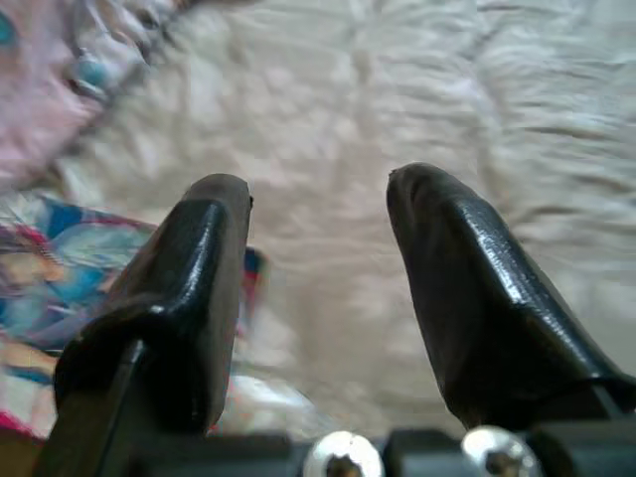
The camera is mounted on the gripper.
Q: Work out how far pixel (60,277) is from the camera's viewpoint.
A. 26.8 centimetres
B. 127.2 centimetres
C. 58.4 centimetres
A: A. 26.8 centimetres
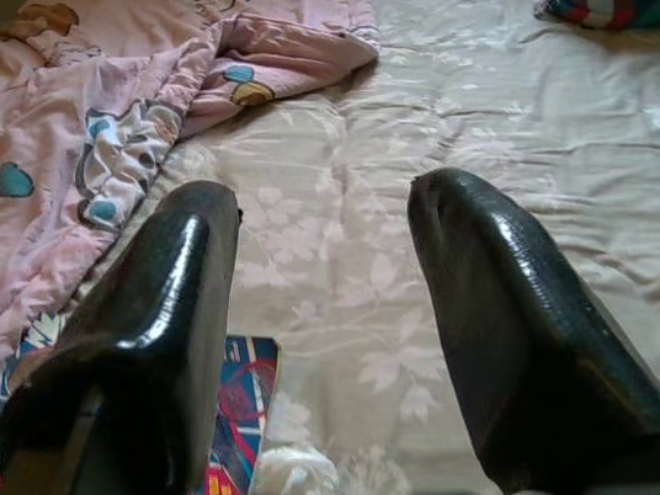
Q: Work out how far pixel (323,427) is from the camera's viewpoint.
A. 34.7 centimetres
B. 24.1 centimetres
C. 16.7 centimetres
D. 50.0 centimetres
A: A. 34.7 centimetres
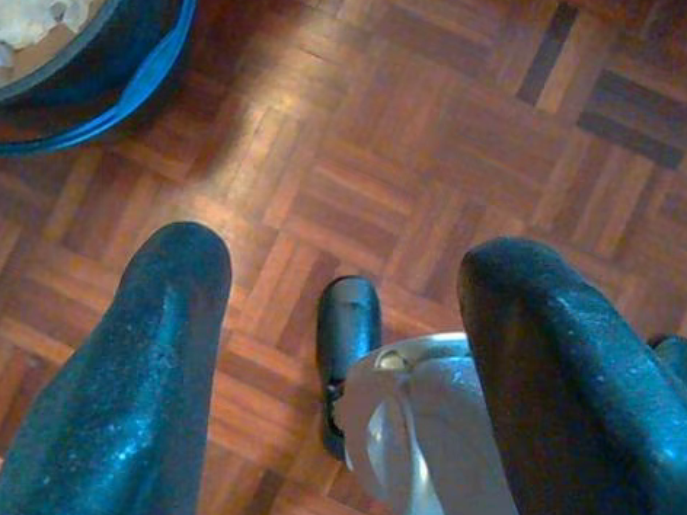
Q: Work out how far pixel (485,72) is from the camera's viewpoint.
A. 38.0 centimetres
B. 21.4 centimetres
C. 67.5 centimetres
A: C. 67.5 centimetres
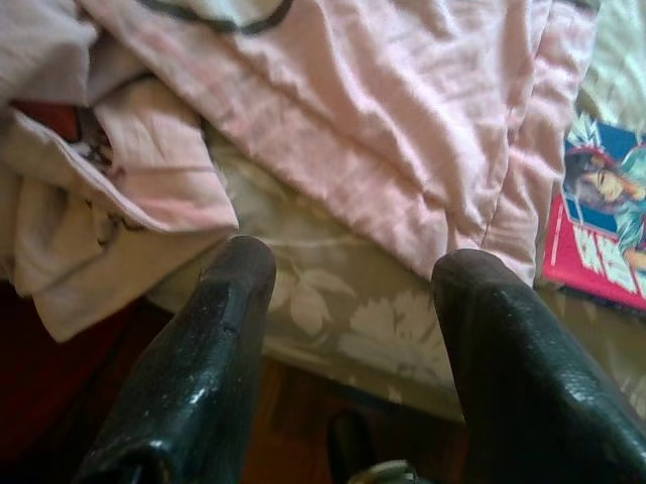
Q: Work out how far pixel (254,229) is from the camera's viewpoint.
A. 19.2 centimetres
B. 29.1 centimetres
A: B. 29.1 centimetres
